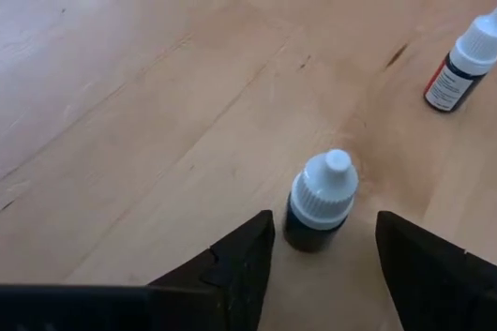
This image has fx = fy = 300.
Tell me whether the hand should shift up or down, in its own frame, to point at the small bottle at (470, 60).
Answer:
In the tool frame, the vertical direction toward the small bottle at (470, 60) is up.
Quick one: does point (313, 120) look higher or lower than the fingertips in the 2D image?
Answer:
Point (313, 120) is higher in the 2D image.
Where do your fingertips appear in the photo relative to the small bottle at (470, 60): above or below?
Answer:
The fingertips appear below the small bottle at (470, 60) in the photo.
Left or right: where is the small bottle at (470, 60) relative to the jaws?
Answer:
In this image, the small bottle at (470, 60) sits on the gripper's right.
